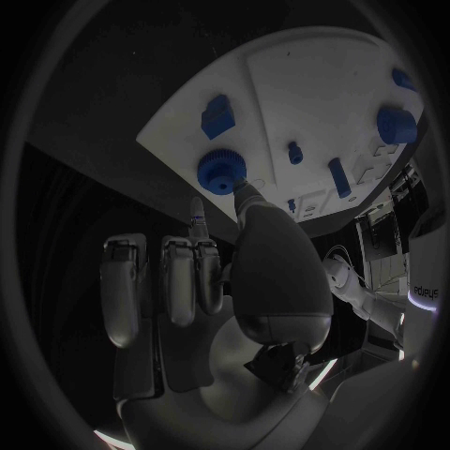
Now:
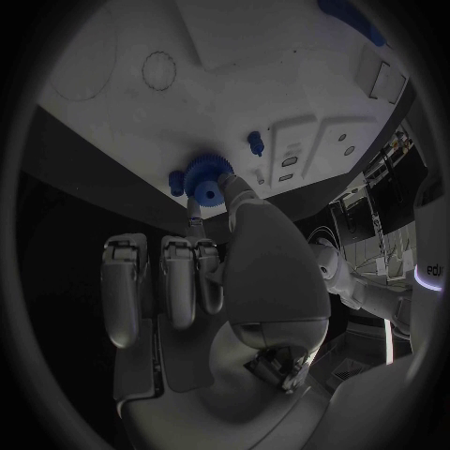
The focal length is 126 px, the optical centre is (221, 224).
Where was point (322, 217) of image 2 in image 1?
[348, 231]
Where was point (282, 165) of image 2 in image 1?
[305, 210]
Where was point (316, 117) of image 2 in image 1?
[326, 189]
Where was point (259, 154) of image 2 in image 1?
[293, 211]
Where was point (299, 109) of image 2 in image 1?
[316, 189]
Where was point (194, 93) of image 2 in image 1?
[268, 189]
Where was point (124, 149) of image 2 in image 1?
[225, 203]
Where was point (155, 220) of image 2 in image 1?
[217, 233]
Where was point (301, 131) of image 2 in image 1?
[316, 198]
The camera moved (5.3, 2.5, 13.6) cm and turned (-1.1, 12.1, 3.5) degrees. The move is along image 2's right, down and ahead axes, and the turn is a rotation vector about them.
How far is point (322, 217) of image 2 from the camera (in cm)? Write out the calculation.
Match in image 1: (348, 231)
Lens distortion: too large to triangulate
Depth by eye ≈ 120.2 cm
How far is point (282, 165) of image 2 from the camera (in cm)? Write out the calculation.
Match in image 1: (305, 210)
Lens distortion: too large to triangulate
Depth by eye ≈ 15.9 cm
